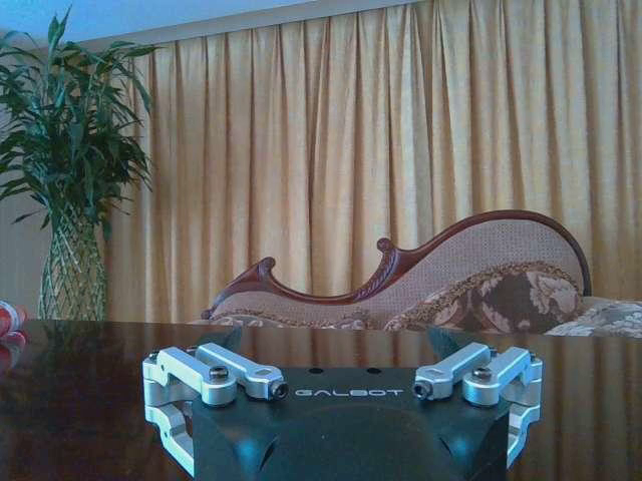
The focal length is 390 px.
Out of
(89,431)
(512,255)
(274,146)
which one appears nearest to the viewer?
(89,431)

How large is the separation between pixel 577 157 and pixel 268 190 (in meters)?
1.734

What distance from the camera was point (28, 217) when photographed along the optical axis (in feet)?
8.309

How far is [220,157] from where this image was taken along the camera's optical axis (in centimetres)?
252.3

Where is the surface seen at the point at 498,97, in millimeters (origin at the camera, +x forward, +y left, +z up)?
(2180, -1013, 814)

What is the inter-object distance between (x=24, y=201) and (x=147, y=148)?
87.9cm

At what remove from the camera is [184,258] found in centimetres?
255.3

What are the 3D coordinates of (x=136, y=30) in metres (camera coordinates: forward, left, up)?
(2.394, 1.105, 1.310)

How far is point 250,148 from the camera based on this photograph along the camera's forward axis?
2485mm

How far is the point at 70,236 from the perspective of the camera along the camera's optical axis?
77.21 inches

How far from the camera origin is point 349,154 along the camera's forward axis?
2330 mm

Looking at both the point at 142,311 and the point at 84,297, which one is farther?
the point at 142,311

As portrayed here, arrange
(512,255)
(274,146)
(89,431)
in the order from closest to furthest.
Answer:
1. (89,431)
2. (512,255)
3. (274,146)

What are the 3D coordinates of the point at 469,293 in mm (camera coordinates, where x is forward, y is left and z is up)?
(1425, -558, -183)

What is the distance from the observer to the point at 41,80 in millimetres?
1970

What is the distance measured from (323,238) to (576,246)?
1297 millimetres

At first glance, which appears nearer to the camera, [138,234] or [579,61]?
[579,61]

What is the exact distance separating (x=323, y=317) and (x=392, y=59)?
5.144 ft

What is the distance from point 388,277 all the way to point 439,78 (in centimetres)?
126.1

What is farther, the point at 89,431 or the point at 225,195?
the point at 225,195

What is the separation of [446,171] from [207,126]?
60.14 inches

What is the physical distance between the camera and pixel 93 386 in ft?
1.285

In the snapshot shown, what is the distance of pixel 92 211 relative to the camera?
6.483ft
